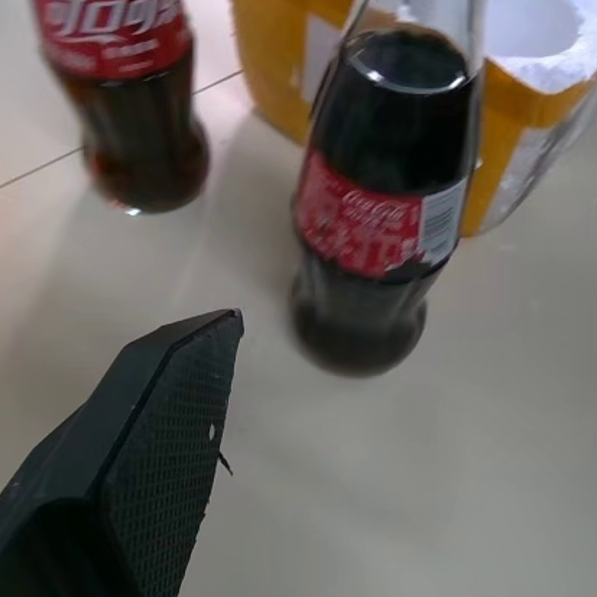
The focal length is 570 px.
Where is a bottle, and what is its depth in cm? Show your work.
Pixel: (116, 36)
Opposite edges: (59, 81), (192, 48)
Apparent size = √((192 − 59)² + (81 − 48)²) = 137 px
Actual size ≈ 5.0 cm
Distance = focal length × actual size ÷ apparent size = 570 × 5.0 ÷ 137 = 20.8 cm
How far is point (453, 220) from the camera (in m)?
0.177
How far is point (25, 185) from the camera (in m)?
0.277
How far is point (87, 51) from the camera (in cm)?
19.6
